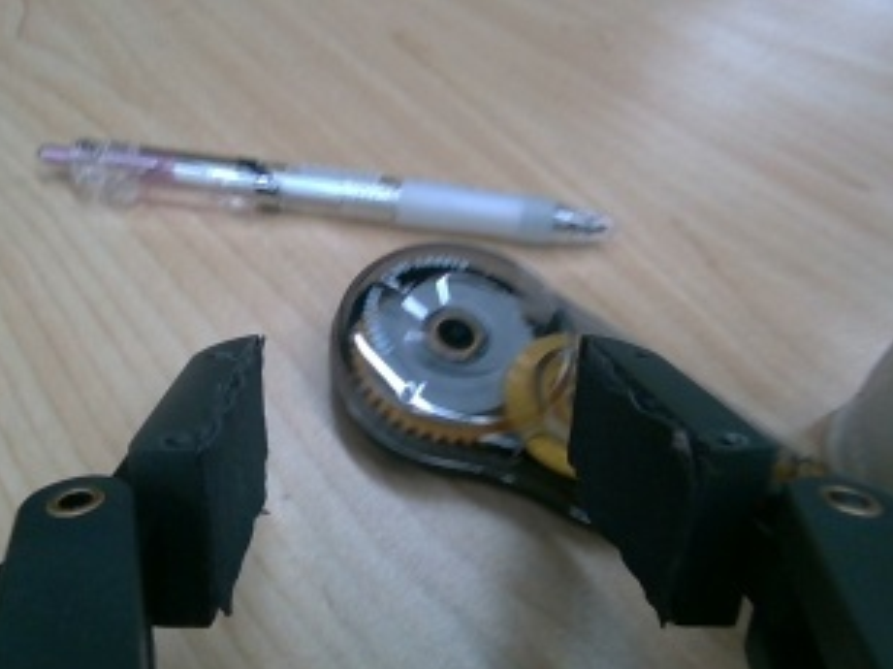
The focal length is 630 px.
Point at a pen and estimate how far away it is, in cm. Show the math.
Location: (321, 184)
Endpoints: (46, 164), (609, 231)
Apparent size = sqrt((609 - 46)**2 + (231 - 164)**2) = 567 px
Actual size ~ 14.6 cm
Distance from the camera = focal length * actual size / apparent size = 630 * 14.6 / 567 = 16.2 cm
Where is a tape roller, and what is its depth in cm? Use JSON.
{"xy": [452, 379], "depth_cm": 12.3}
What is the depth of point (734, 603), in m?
0.071
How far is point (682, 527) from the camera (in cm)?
7.0
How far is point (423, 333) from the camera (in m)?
0.129
